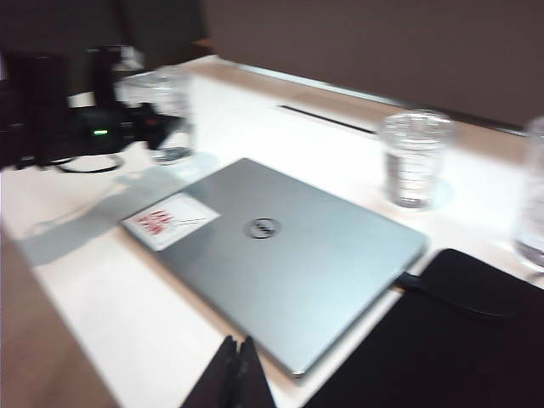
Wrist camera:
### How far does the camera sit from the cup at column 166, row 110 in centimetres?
It's about 51.5 cm away.

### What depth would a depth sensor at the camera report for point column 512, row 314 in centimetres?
That's 36.6 cm.

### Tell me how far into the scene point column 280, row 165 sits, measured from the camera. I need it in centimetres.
The camera is 64.7 cm from point column 280, row 165.

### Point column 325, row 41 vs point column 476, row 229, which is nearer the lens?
Point column 476, row 229, I think.

